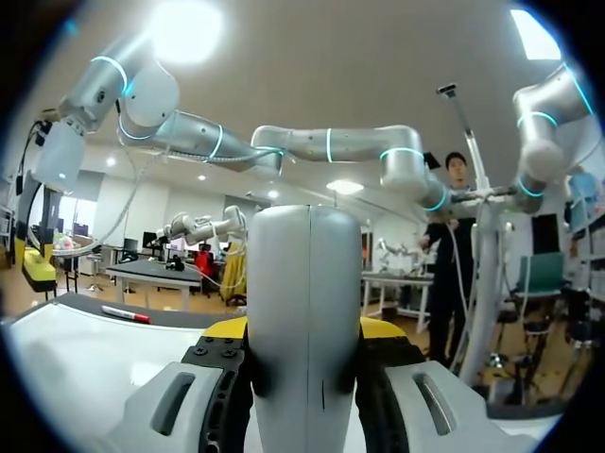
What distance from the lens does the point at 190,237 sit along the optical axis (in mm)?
1249

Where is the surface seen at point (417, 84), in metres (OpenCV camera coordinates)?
(1.137, -1.548, 1.397)

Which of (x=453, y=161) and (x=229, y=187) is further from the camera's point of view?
(x=229, y=187)

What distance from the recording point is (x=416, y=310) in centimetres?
278.5

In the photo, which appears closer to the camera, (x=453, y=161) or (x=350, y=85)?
(x=453, y=161)

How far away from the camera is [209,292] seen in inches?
152.03

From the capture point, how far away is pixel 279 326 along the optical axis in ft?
0.231

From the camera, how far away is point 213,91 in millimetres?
1631

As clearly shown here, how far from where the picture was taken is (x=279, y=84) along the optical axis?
1.649 m

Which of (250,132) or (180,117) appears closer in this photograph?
(180,117)

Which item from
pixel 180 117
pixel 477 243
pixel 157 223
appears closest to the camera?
pixel 180 117

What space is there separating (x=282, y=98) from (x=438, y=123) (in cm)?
197.8

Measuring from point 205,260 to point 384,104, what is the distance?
12.699ft

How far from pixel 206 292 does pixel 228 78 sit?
395.5 cm

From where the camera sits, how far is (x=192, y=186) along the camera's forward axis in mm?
4169

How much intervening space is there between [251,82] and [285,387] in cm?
232.1

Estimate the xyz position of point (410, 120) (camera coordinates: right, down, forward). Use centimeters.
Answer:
(130.3, -143.5, 198.4)

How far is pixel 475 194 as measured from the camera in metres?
0.539

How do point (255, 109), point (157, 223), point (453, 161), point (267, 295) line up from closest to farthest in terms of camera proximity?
point (267, 295) < point (453, 161) < point (255, 109) < point (157, 223)

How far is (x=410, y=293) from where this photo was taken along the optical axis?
3.031m

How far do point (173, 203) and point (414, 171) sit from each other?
482.9 cm

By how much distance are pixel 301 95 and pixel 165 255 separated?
4046mm

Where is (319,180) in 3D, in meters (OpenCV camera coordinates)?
(0.239, -1.089, 4.004)
